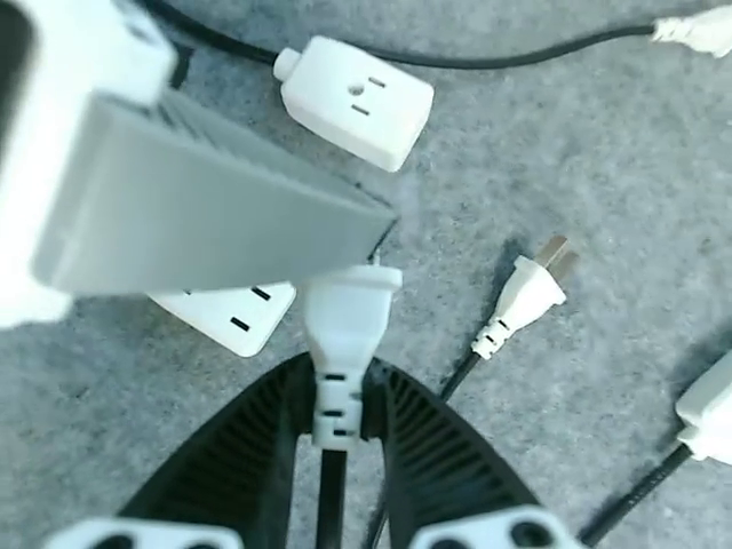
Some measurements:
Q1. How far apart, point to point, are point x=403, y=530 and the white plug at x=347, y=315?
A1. 4.6 centimeters

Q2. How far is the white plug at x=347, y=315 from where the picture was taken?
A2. 11.7 centimeters

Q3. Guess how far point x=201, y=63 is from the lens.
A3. 19.4 centimeters

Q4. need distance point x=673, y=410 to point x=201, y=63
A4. 22.8 centimeters

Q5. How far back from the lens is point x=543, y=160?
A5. 21.1 centimeters

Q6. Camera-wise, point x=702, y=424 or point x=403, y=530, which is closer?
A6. Point x=403, y=530

